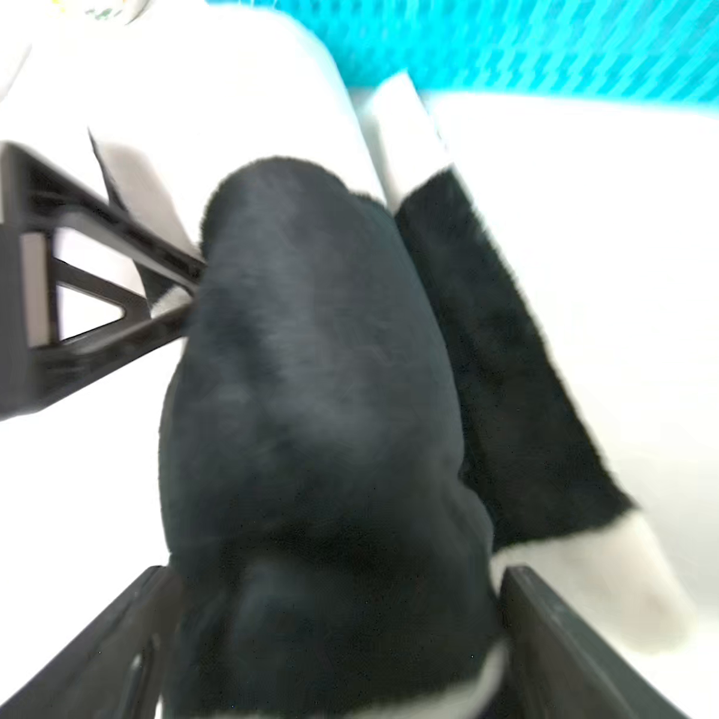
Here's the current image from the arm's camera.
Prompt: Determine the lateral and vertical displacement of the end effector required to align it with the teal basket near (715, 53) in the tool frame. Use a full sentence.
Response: Aligning the claw with the teal basket near (715, 53) in the tool frame takes 15.8 centimetres to the right and 11.8 centimetres up.

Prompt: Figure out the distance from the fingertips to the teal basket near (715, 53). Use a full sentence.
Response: Measured at the fingertips, my distance to the teal basket is 24.3 centimetres.

